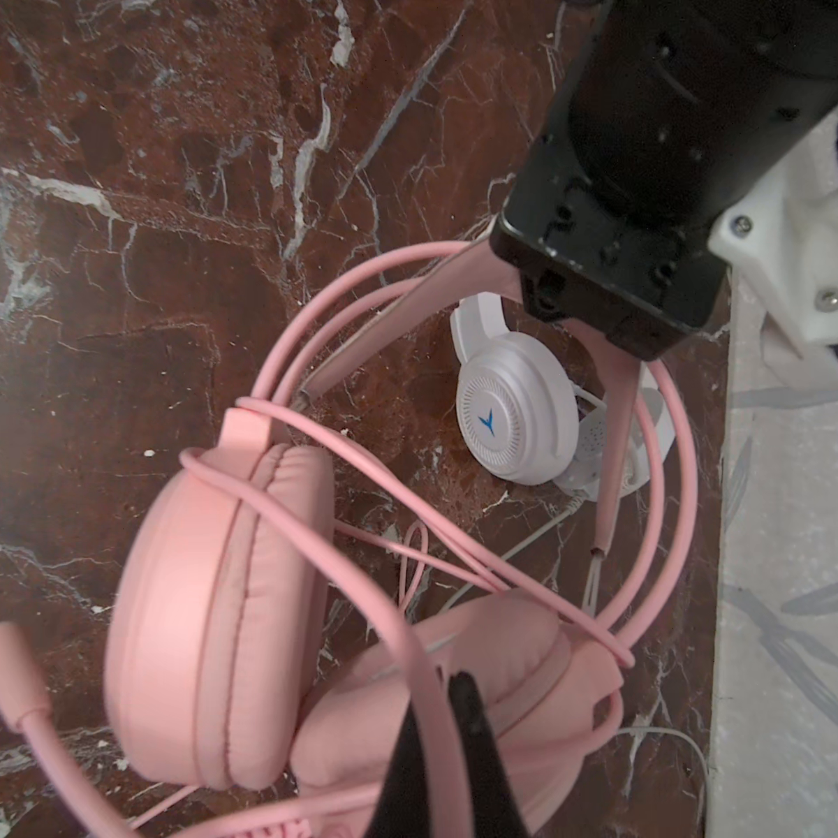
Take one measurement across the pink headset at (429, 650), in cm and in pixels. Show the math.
Physical size ≈ 15.3 cm
Opposite edges: (218, 441), (570, 789)
Apparent size = √((570 − 218)² + (789 − 441)²) = 495 px
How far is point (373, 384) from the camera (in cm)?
33.6
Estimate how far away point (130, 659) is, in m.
0.120
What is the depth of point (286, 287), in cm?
31.4
